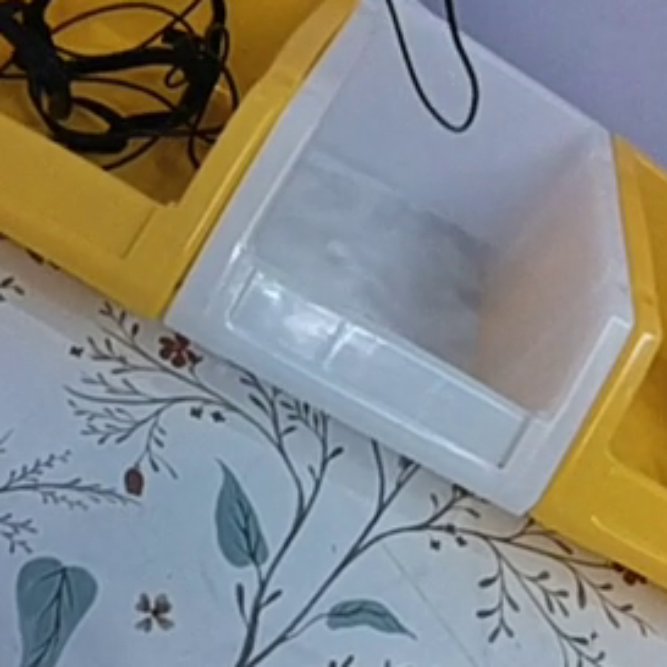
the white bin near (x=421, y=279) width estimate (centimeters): 11.9
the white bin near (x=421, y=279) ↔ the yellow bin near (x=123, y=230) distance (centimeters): 15.1
